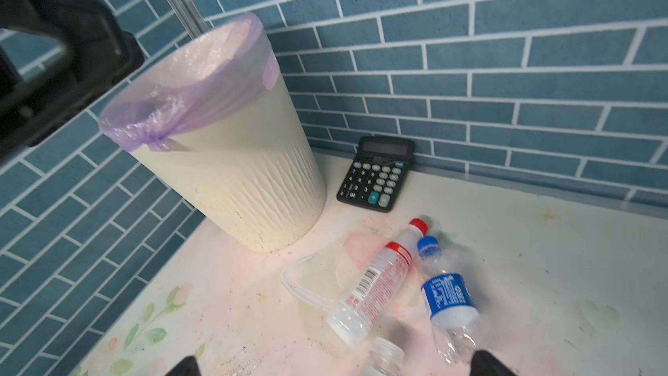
Compared with 3 cm, is the blue-capped bottle narrower?
no
On the screen, which way vertically is the blue-capped bottle from the black calculator? Up or down?
down
Thinking about the blue-capped bottle, would the black calculator need to go farther away from the camera or closer to the camera to end up in the same spot?
closer
